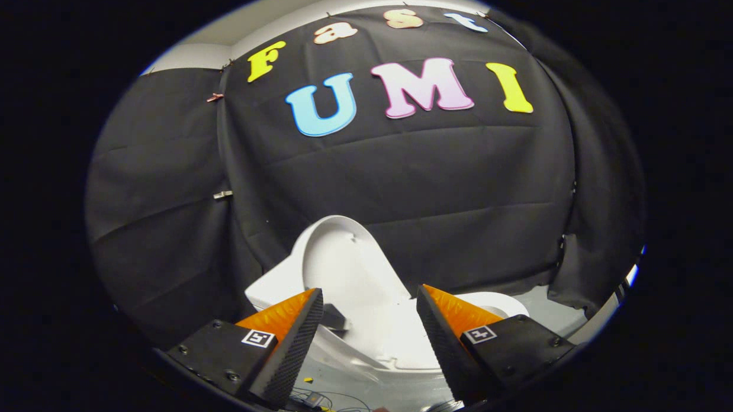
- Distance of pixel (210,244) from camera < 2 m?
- Yes
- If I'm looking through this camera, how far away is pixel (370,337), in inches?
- 14.8 in
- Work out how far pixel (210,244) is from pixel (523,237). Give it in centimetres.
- 169.4 cm
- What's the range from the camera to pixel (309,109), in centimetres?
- 78.9 cm
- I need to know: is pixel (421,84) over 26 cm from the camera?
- Yes
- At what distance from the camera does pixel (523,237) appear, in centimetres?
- 73.9 cm
